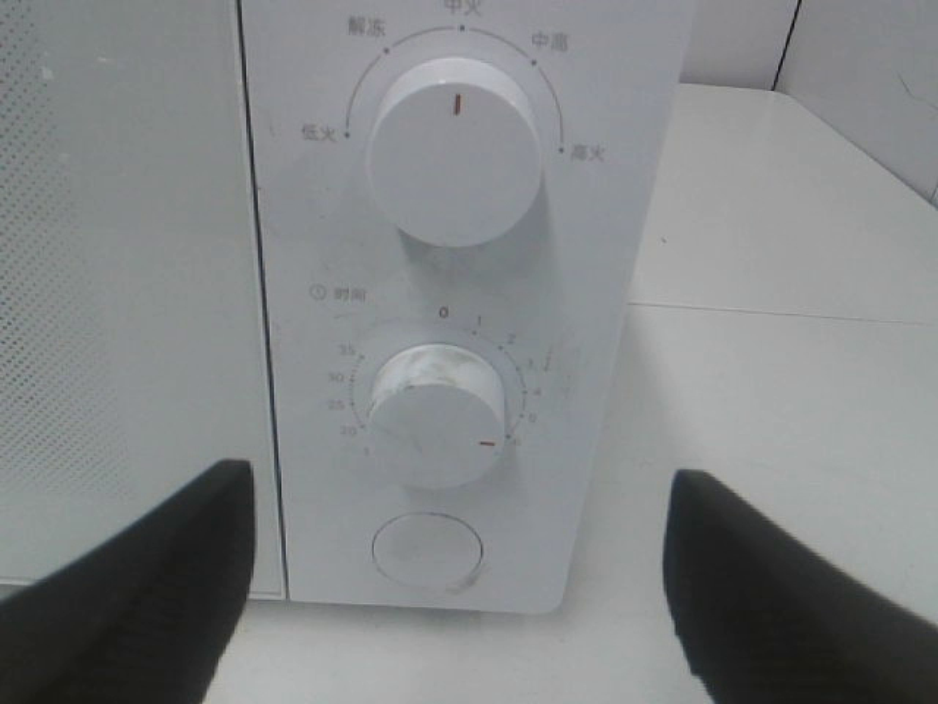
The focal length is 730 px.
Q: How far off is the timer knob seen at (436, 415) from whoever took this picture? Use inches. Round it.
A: 7 in
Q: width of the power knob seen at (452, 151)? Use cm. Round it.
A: 4 cm
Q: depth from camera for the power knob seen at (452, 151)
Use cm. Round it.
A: 15 cm
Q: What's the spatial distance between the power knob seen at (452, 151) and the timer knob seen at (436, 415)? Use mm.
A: 68 mm
